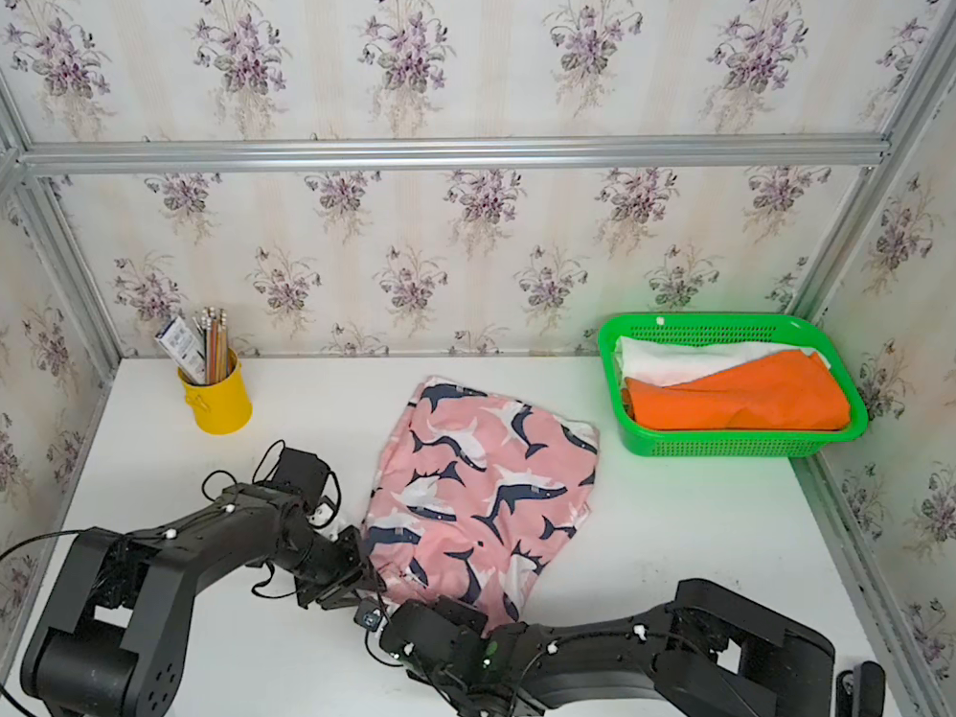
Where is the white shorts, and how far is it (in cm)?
(644, 365), 111.9 cm
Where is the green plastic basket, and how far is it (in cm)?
(645, 442), 102.8 cm
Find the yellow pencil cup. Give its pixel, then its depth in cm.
(223, 407), 106.2 cm
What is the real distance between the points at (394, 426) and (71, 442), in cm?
52.7
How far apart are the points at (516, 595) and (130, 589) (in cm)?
52.5
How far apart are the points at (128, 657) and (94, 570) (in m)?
0.067
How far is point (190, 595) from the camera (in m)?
0.505
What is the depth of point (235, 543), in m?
0.617
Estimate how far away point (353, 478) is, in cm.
105.8
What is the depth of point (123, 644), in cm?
48.3
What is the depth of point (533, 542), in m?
0.965
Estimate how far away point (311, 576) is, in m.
0.814
